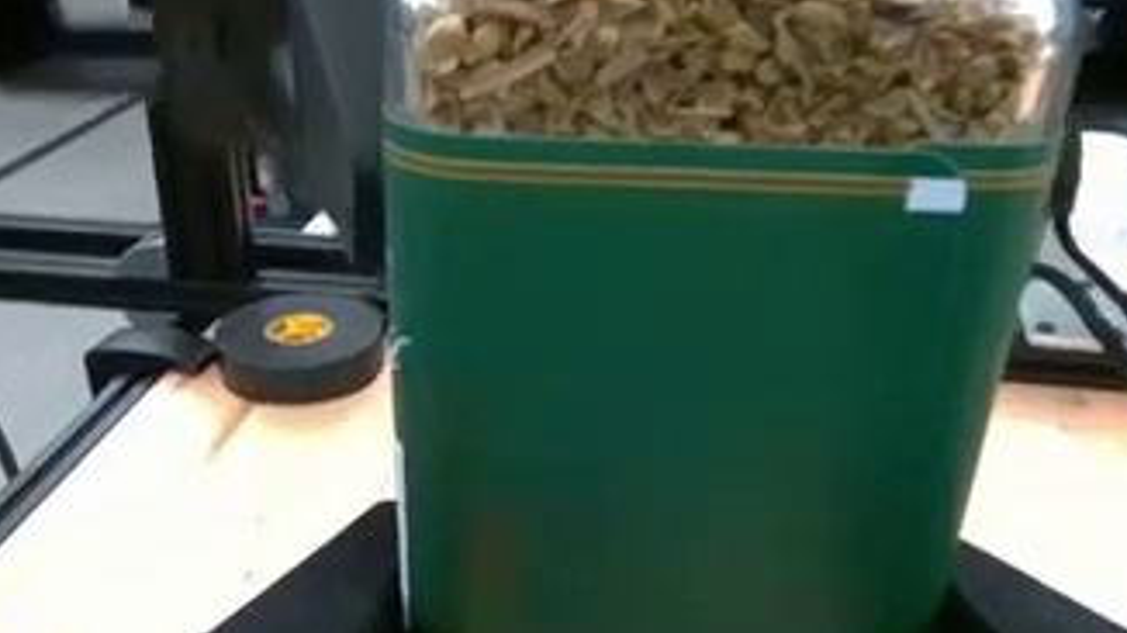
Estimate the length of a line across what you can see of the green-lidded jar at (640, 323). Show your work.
Real size ≈ 4.1 cm
Opposite edges: (395, 323), (1011, 323)
Size in the image = 1011 − 395 = 616 px
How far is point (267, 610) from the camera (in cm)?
8.1
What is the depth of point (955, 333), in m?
0.073
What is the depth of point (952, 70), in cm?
6.6
